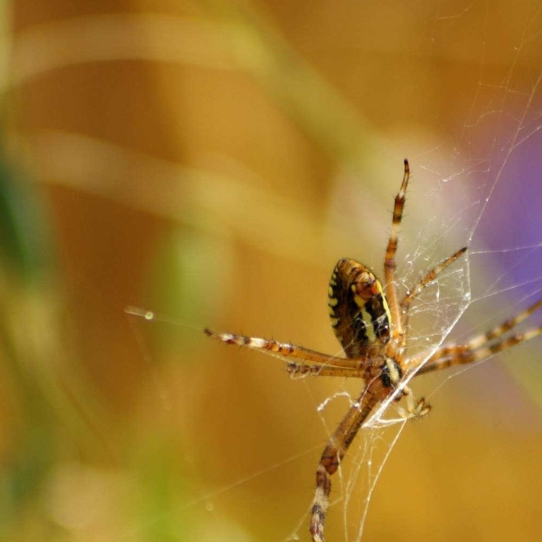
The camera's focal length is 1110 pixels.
What distance separates the spider from the camera? Use inches. -> It's roughly 3.3 inches from the lens.
